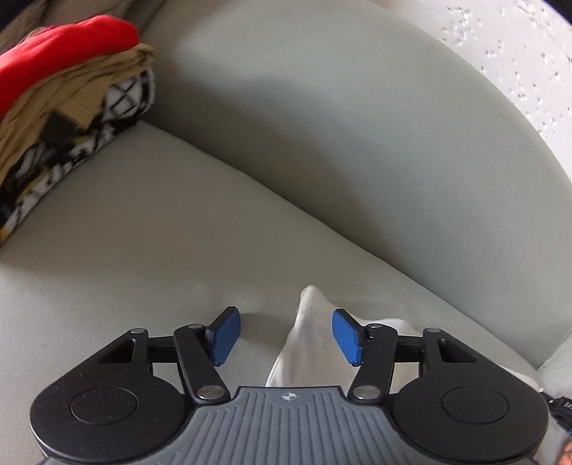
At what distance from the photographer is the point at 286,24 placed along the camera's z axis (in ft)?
0.815

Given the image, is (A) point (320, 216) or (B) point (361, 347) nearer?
(B) point (361, 347)

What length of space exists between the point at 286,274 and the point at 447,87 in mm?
291

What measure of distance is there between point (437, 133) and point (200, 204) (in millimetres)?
269

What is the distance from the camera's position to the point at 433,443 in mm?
39

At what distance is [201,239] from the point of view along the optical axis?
19.4 cm

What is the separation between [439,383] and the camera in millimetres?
58

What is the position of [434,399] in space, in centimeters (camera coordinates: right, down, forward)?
(3.7, 3.7, 5.3)

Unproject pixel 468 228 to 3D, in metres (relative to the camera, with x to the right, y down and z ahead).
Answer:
(0.220, -0.029, 0.273)

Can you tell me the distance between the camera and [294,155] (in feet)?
0.961

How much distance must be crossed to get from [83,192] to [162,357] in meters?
0.176

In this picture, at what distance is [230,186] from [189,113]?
0.150 meters

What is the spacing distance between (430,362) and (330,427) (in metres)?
0.041

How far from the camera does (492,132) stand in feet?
0.767

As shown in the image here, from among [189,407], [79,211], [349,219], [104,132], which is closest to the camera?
[189,407]

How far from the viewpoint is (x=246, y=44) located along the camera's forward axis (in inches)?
10.38

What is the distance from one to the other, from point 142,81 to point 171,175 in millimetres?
117

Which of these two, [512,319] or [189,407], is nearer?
[189,407]

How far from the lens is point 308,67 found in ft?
0.856

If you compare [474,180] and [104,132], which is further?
[474,180]

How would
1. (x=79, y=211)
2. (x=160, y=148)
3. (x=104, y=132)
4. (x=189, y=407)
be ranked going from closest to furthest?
(x=189, y=407) → (x=79, y=211) → (x=104, y=132) → (x=160, y=148)

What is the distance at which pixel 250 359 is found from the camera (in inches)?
5.95

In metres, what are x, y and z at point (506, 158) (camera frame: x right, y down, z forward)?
(0.273, -0.118, 0.237)
